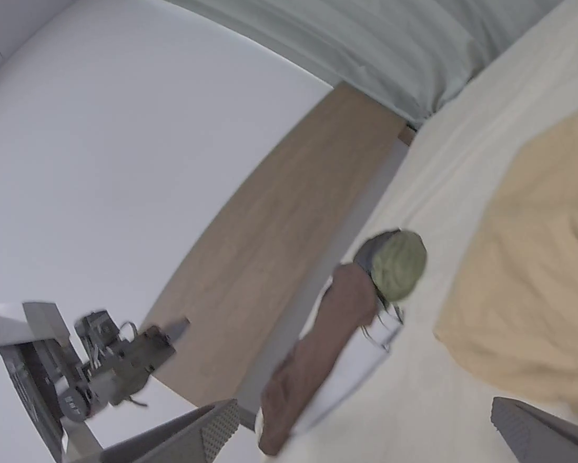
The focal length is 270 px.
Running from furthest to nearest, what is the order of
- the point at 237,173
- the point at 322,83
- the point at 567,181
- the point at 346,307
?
the point at 322,83
the point at 237,173
the point at 346,307
the point at 567,181

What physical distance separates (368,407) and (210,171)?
1059mm

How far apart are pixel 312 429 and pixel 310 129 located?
3.654ft

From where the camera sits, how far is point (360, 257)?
0.539 m

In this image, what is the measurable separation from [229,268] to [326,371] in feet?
2.083

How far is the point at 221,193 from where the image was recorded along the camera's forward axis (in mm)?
1108

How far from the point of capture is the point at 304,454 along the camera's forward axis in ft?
1.122

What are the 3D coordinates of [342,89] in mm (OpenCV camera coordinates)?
(234, -708, 1275)

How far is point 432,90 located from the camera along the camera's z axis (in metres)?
1.037

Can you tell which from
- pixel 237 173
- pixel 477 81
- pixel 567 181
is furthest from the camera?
pixel 237 173

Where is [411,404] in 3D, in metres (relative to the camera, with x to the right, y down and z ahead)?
(0.112, 0.168, 0.214)

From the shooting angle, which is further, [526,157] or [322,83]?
[322,83]

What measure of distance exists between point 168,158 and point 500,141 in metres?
1.171

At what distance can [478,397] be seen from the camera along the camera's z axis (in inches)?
5.73

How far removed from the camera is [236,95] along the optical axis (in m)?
1.286

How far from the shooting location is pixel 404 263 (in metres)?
0.380

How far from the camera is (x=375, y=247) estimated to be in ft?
1.668

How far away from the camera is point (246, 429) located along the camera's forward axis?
799 millimetres

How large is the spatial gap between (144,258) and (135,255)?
0.037 m

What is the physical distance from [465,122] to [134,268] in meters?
1.163

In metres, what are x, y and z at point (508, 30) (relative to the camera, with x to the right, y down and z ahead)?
(0.700, -0.751, 0.641)

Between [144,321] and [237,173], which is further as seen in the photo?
[237,173]

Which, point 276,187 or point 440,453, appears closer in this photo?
point 440,453
